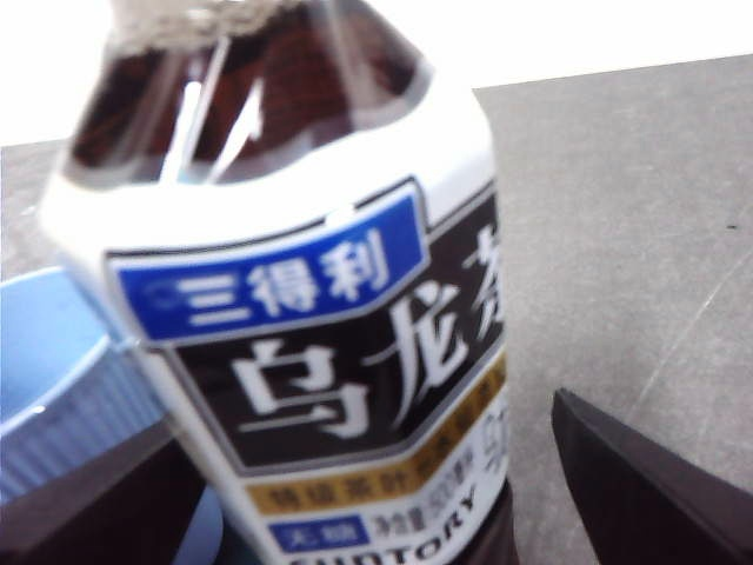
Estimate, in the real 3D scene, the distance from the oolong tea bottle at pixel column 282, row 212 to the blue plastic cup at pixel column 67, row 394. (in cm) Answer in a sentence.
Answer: The direct distance between the oolong tea bottle at pixel column 282, row 212 and the blue plastic cup at pixel column 67, row 394 works out to 10.5 centimetres.
